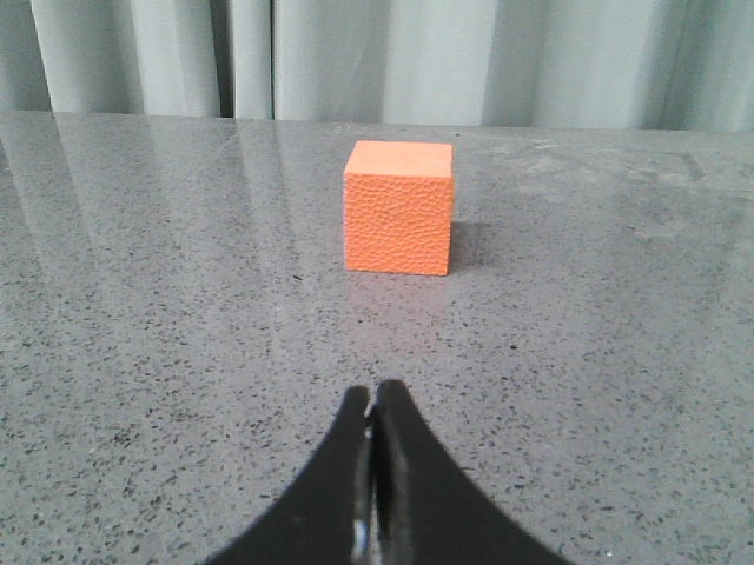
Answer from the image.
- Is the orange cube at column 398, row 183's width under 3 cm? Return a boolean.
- False
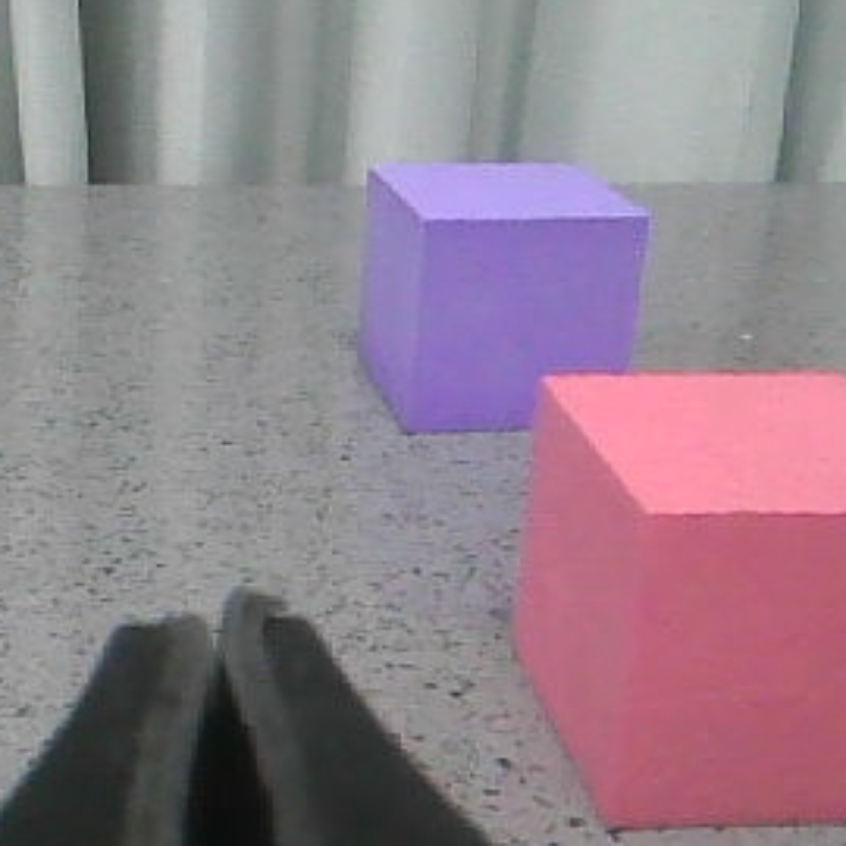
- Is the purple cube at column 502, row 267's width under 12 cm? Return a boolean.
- True
